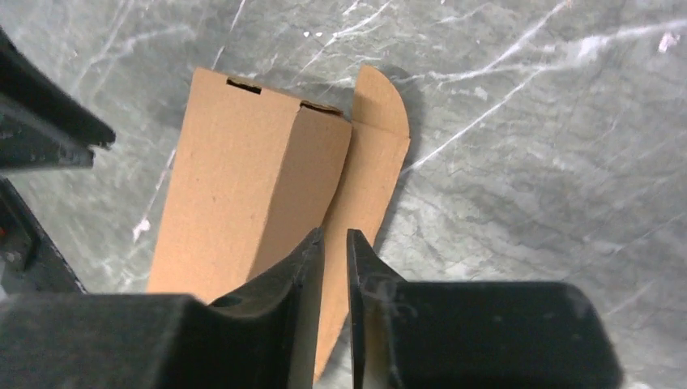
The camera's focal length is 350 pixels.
the surface at (x=157, y=264) depth beyond the surface at (x=617, y=207) - 8 cm
line length the surface at (x=57, y=167) to the surface at (x=202, y=120) - 10 cm
depth at the surface at (x=494, y=261) - 21 cm
distance the surface at (x=634, y=64) to the surface at (x=322, y=66) - 18 cm
sensor-to-surface at (x=57, y=167) distance - 23 cm
